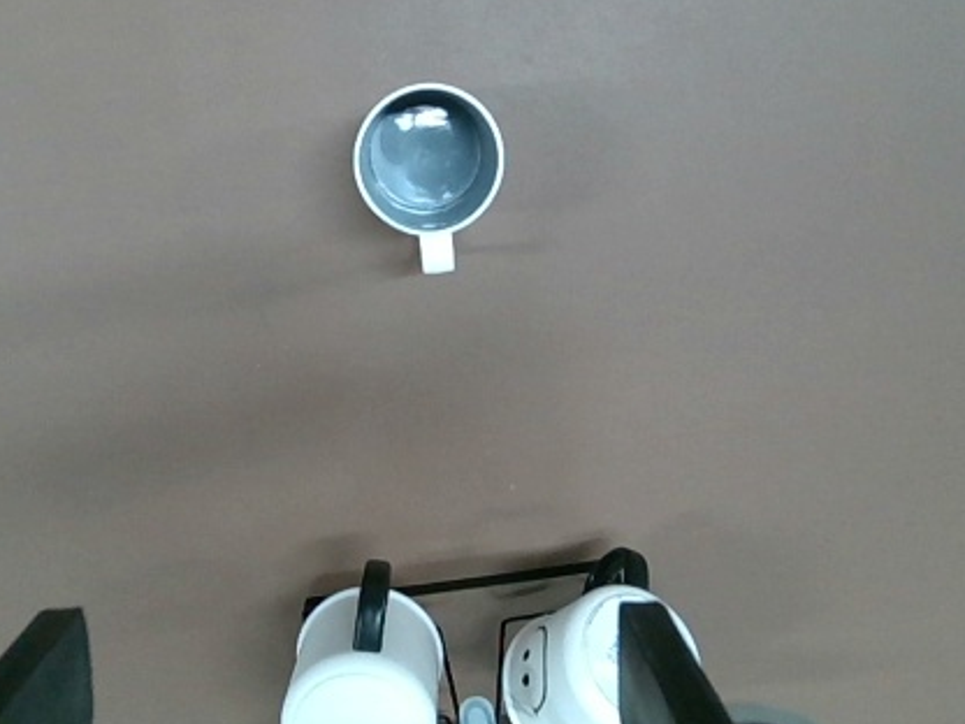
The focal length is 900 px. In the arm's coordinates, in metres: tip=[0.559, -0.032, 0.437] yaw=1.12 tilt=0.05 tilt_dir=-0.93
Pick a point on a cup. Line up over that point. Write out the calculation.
Cup: at (358, 718)
Going straight down, the gripper lands at: (407, 276)
Offset right in the image ~ -0.028 m
Offset up in the image ~ -0.226 m
Image right, in the arm's axes = (cos(yaw), sin(yaw)) = (cos(1.12), sin(1.12)) = (0.436, 0.900)
Image up, in the arm's axes = (-sin(yaw), cos(yaw)) = (-0.900, 0.436)
Move = offset right * image right + offset up * image up = -0.028 * (0.436, 0.900) + (-0.226) * (-0.900, 0.436) = (0.191, -0.124) m
New position = tip + move = (0.559, -0.032) + (0.191, -0.124) = (0.750, -0.156) m
Distance to move = sqrt(0.191**2 + (-0.124)**2) = 0.228 m
Lined up before moving (within 0.02 m)? 0.228 >= 0.02, so no
